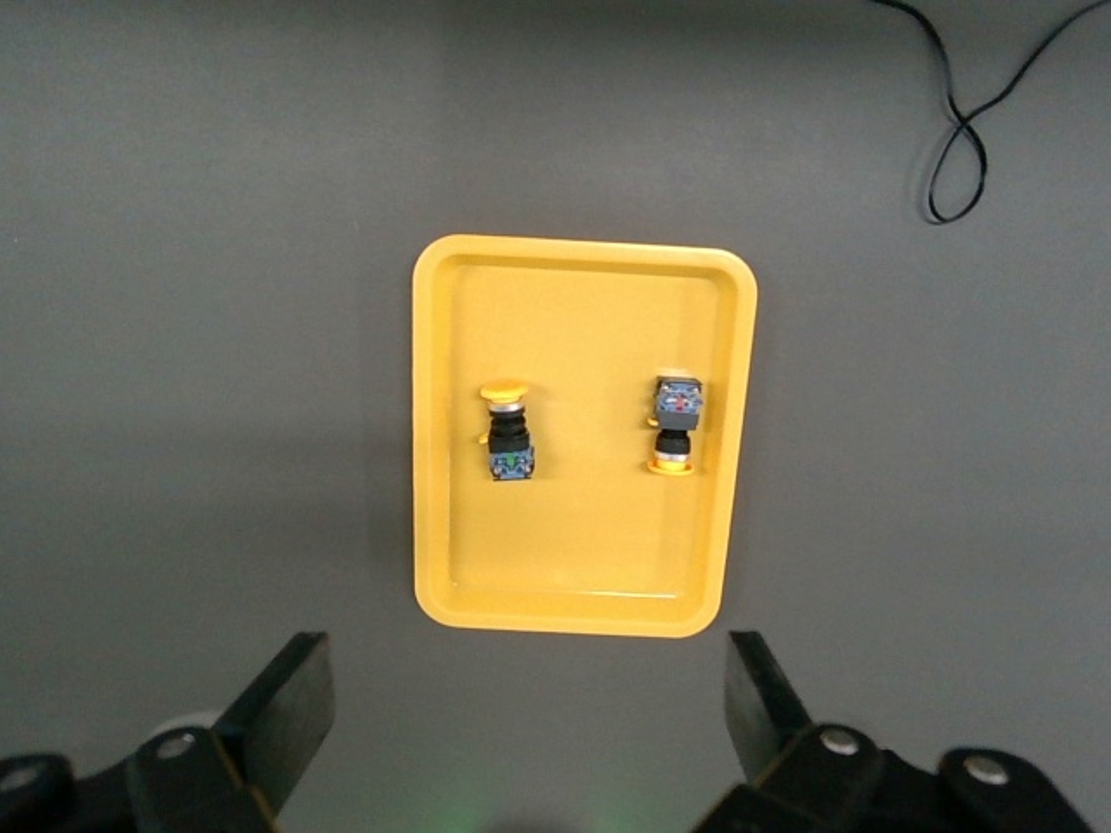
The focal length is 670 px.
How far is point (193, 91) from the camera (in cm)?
51.2
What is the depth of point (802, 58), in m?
0.499
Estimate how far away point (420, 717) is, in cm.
64.6
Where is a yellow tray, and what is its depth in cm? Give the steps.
Position in the image: (599, 545)
Endpoints: (566, 630), (587, 242)
Apparent span = √((587 - 566)² + (630 - 242)²) = 389 px
True span ≈ 33.1 cm
Depth = focal length · true span / apparent span = 670 · 33.1 / 389 = 57.0 cm
